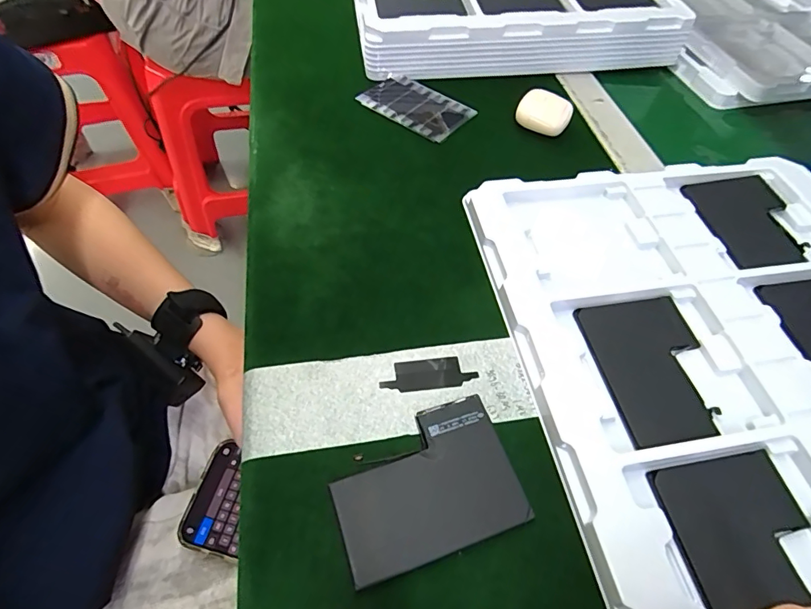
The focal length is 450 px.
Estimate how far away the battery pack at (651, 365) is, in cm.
27.1
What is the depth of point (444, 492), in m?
0.22
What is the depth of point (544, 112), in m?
0.40
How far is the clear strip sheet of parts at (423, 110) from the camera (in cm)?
42.2
